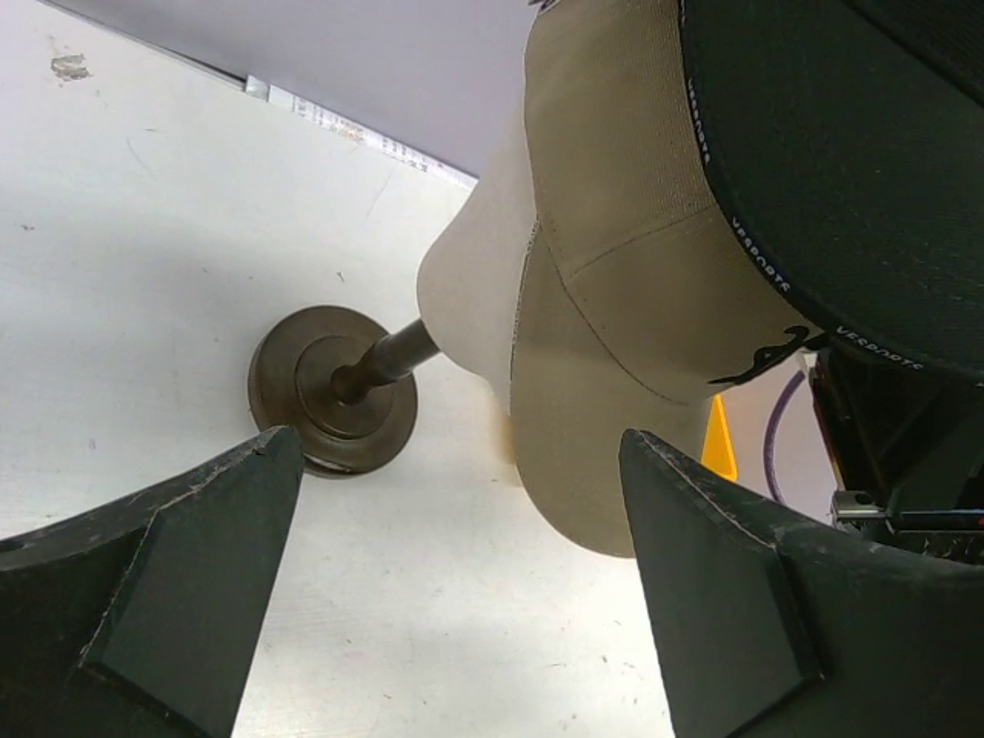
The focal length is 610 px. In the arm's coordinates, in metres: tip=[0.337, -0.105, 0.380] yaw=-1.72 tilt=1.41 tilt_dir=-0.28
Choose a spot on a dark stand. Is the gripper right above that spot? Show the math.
Dark stand: at (331, 392)
Spot straight below the gripper: (122, 587)
Offset right in the picture ≈ 0.111 m
Offset up in the picture ≈ 0.163 m
Picture right, in the arm's axes = (cos(yaw), sin(yaw)) = (cos(-1.72), sin(-1.72)) = (-0.149, -0.989)
Picture up, in the arm's axes = (-sin(yaw), cos(yaw)) = (0.989, -0.149)
Move = offset right × picture right + offset up × picture up = 0.111 × (-0.149, -0.989) + 0.163 × (0.989, -0.149) = (0.145, -0.134) m
New position = tip + move = (0.337, -0.105) + (0.145, -0.134) = (0.482, -0.239) m
Length of the move = √(0.145² + (-0.134)²) = 0.197 m
Lined up (within 0.02 m)? 0.197 ≥ 0.02, so no
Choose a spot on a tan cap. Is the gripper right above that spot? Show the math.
Tan cap: at (646, 308)
Spot straight below the gripper: (122, 587)
Offset right in the picture ≈ 0.077 m
Offset up in the picture ≈ 0.068 m
Picture right, in the arm's axes = (cos(yaw), sin(yaw)) = (cos(-1.72), sin(-1.72)) = (-0.149, -0.989)
Picture up, in the arm's axes = (-sin(yaw), cos(yaw)) = (0.989, -0.149)
Move = offset right × picture right + offset up × picture up = 0.077 × (-0.149, -0.989) + 0.068 × (0.989, -0.149) = (0.056, -0.086) m
New position = tip + move = (0.337, -0.105) + (0.056, -0.086) = (0.393, -0.191) m
Length of the move = √(0.056² + (-0.086)²) = 0.103 m
Lined up (within 0.02 m)? 0.103 ≥ 0.02, so no
